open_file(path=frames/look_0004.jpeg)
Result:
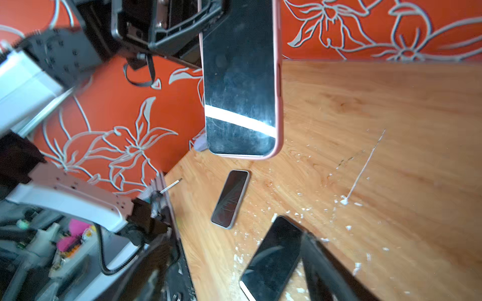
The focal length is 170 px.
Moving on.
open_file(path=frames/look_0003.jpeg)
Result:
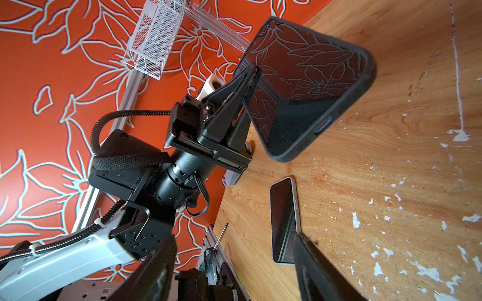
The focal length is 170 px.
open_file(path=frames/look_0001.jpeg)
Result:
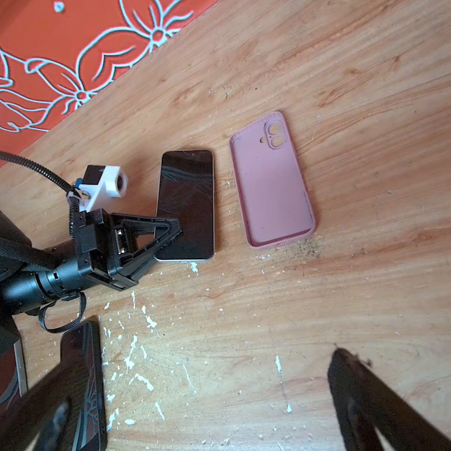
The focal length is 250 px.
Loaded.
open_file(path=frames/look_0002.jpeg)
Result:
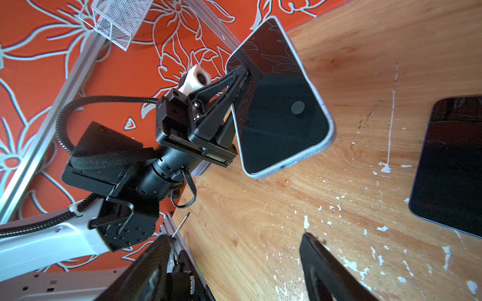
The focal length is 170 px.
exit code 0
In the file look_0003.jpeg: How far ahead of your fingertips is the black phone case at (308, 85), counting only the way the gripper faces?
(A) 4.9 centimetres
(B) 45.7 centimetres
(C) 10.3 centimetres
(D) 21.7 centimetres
(A) 4.9 centimetres
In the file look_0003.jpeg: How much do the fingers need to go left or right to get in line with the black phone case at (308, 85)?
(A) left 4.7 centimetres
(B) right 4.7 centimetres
(B) right 4.7 centimetres
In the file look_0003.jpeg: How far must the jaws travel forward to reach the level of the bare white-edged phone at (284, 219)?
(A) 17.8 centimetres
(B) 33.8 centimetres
(A) 17.8 centimetres
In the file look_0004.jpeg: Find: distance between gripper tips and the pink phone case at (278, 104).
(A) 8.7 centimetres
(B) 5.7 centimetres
(A) 8.7 centimetres
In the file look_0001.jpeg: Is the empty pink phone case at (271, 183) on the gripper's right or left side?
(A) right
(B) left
(A) right
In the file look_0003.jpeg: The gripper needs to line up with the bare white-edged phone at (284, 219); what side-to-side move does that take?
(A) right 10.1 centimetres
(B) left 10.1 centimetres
(A) right 10.1 centimetres
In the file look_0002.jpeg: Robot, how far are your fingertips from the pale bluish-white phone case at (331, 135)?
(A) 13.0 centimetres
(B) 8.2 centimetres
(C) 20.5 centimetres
(B) 8.2 centimetres
